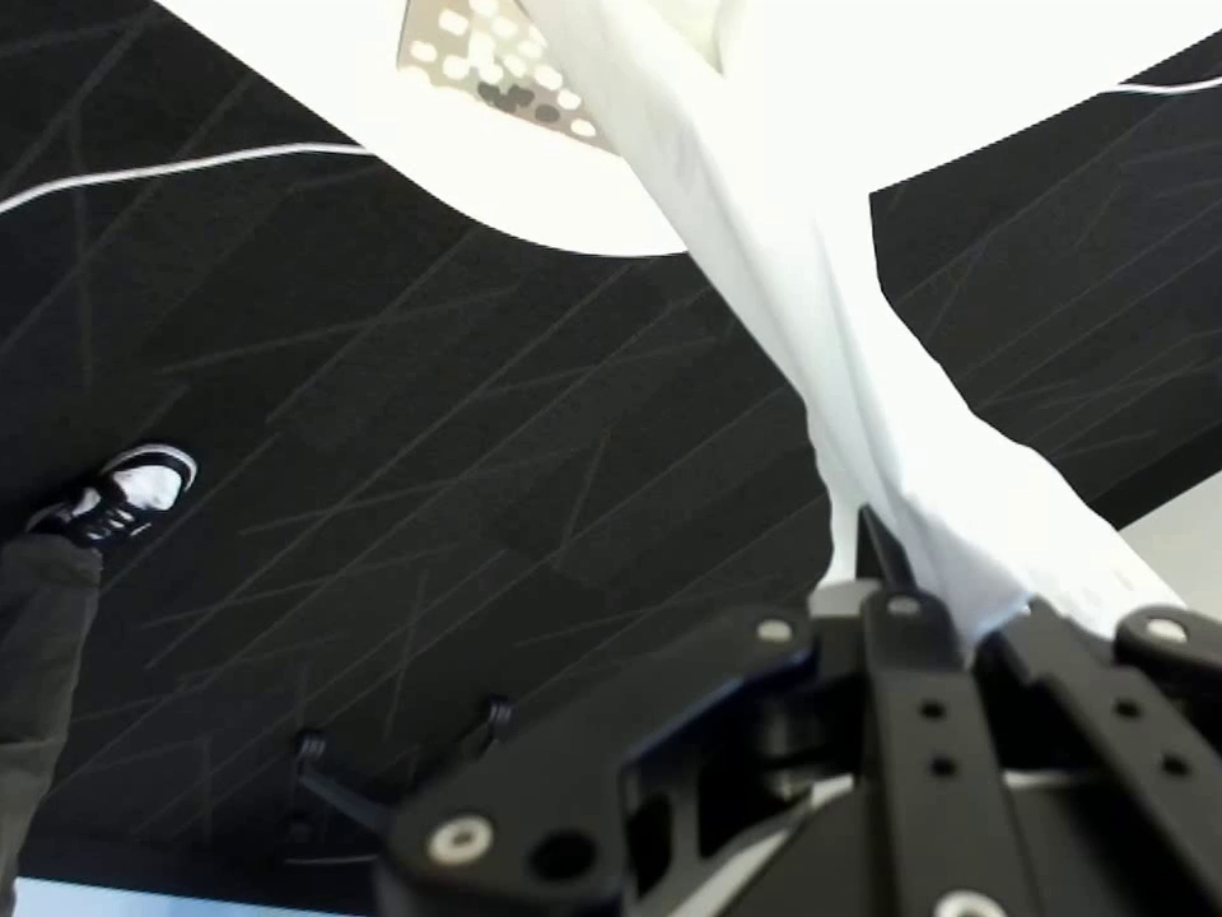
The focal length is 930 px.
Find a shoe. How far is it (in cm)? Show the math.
Pixel: (143, 482)
Opposite edges: (98, 478), (138, 534)
Apparent size = √((138 - 98)² + (534 - 478)²) = 69 px
Real size ≈ 10.1 cm
Distance = focal length × real size / apparent size = 930 × 10.1 / 69 = 136.1 cm
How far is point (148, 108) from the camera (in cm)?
109.5
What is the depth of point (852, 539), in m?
0.16
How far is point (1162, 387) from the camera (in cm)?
191.1
